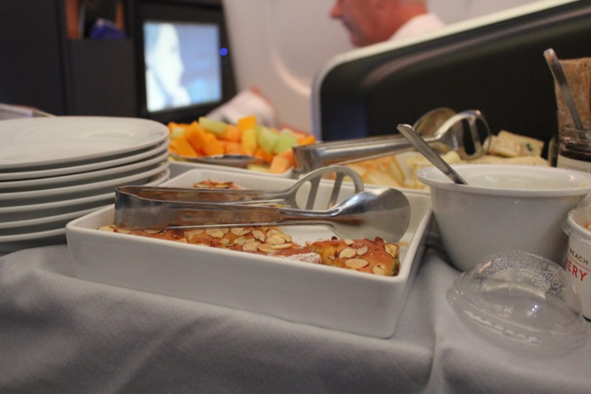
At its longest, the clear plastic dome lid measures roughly 9 centimetres.
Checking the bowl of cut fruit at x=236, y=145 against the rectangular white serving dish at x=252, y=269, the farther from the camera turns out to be the bowl of cut fruit.
